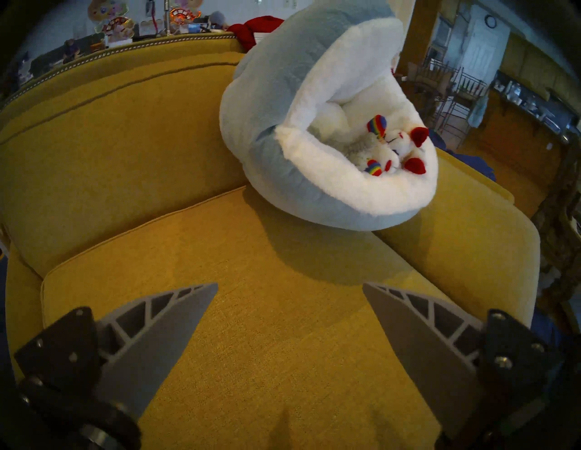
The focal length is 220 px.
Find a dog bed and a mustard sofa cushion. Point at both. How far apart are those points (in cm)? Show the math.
Dog bed: at (267, 125), depth ≈ 21.8 cm
Mustard sofa cushion: at (267, 361), depth ≈ 24.2 cm
Difference in the image plane ≈ 25.8 cm
Depth difference = 24.2 − 21.8 = 2.4 cm
Total distance = √(difference in the image plane² + depth difference²) = √(25.8² + 2.4²) = 25.9 cm
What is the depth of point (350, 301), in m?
0.309
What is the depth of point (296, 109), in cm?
22.1
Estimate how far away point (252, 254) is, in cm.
33.5
